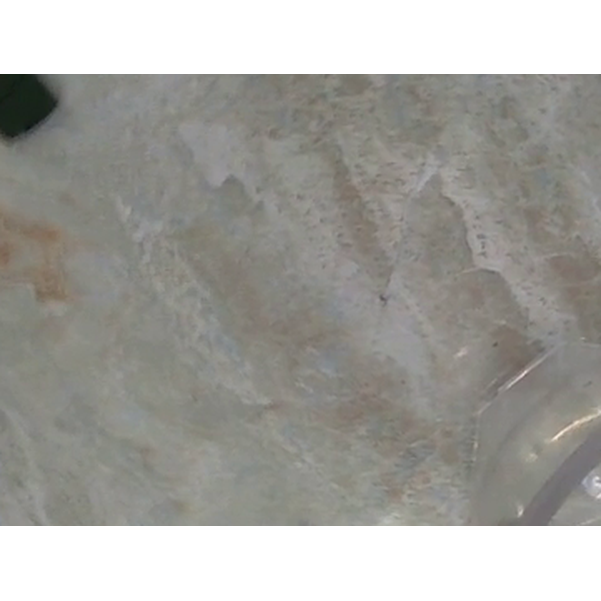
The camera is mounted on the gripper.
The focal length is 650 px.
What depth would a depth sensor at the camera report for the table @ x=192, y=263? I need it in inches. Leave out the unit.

6.7

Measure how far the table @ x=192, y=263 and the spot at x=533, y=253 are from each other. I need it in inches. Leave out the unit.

3.4

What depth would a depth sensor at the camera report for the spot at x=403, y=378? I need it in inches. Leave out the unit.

6.5

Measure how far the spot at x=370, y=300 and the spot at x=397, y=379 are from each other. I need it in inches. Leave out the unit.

0.8

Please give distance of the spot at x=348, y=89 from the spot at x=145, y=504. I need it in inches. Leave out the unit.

4.6

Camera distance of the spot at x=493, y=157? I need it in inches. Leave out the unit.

6.2

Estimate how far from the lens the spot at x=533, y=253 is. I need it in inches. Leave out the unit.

6.2

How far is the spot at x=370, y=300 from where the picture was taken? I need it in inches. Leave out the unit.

6.5

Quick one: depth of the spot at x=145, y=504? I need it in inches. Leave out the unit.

6.9

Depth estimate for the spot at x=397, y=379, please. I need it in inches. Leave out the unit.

6.5

